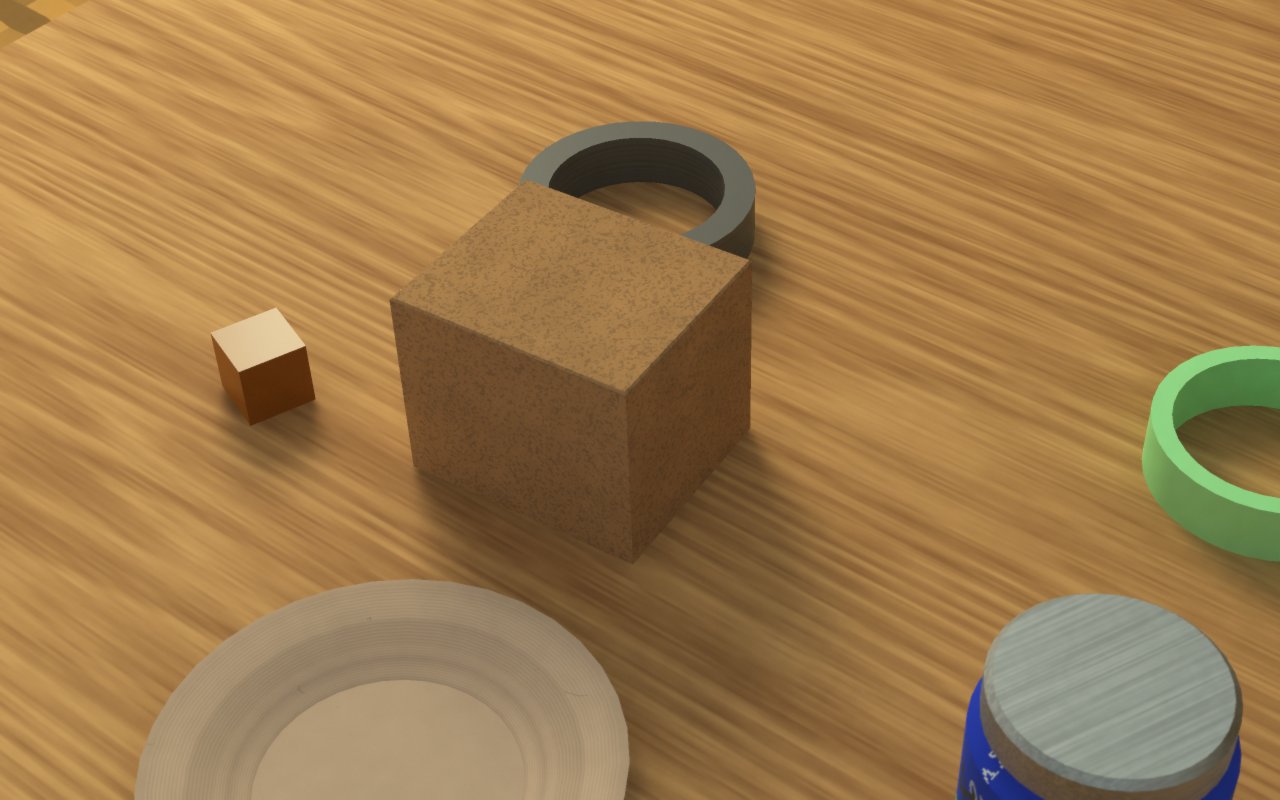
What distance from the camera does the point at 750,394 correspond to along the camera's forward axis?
0.752m

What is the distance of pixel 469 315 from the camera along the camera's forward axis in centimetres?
69.0

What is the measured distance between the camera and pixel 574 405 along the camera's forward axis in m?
0.676

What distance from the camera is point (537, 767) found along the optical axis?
25.16 inches

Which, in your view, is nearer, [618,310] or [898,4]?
[618,310]

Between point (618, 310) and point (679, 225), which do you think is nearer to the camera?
point (618, 310)

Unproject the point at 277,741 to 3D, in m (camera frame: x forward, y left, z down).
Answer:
(0.653, 0.120, 0.113)

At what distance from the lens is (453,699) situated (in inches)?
26.15

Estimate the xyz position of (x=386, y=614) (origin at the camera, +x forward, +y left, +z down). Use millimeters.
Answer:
(681, 88, 74)

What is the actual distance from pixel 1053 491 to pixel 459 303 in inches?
9.12

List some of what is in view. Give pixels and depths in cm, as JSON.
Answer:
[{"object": "block", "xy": [263, 366], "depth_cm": 76.1}]

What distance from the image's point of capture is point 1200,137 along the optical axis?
2.960 ft

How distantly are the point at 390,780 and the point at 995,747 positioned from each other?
23.9cm

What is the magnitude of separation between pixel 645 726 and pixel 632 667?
0.026 meters

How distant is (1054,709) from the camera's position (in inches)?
18.40

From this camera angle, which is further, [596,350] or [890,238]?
[890,238]

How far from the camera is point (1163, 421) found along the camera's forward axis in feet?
2.384

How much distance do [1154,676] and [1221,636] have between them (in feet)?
0.725
